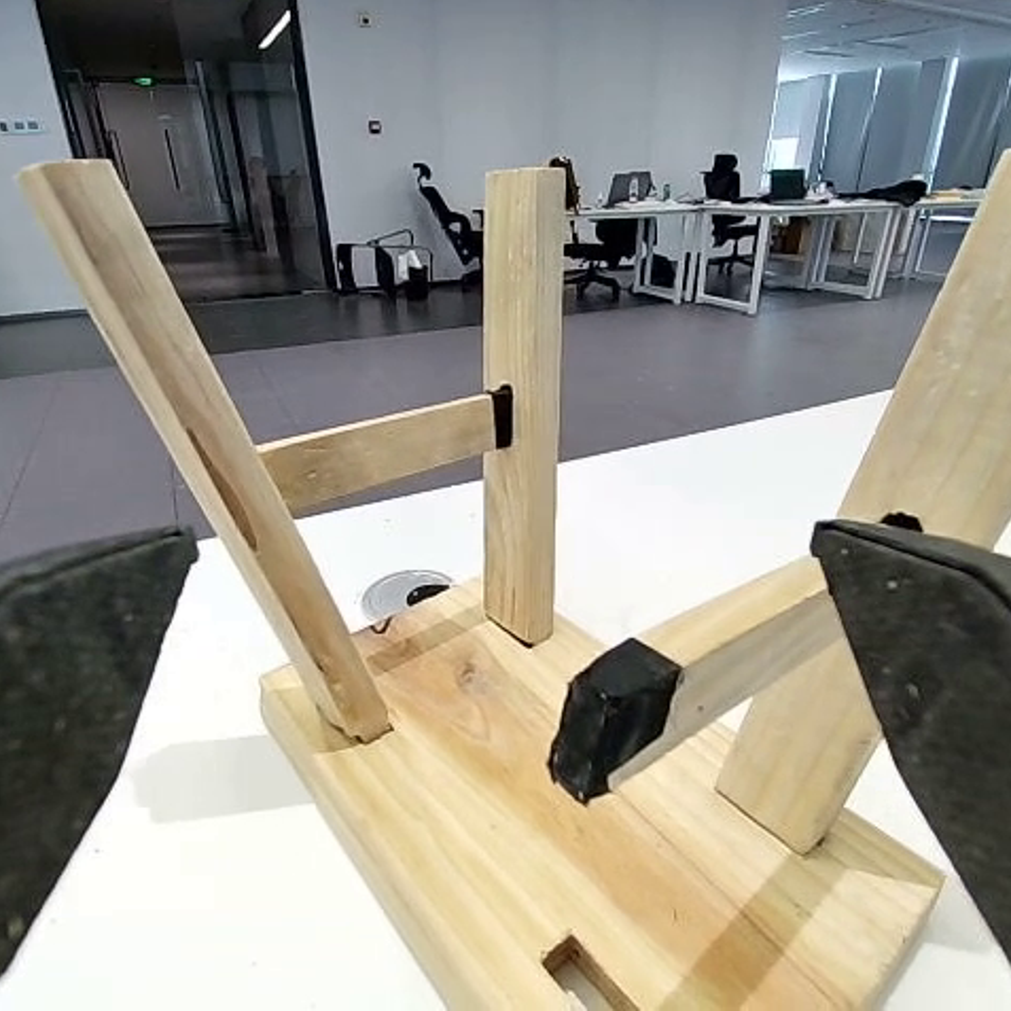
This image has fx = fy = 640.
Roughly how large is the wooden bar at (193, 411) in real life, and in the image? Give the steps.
True size ≈ 20.9 cm
Opposite edges: (60, 163), (369, 738)
Size in the image = √((369 - 60)² + (738 - 163)²) = 653 px
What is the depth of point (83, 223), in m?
0.170
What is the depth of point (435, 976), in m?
0.196
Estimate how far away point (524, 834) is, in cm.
22.4
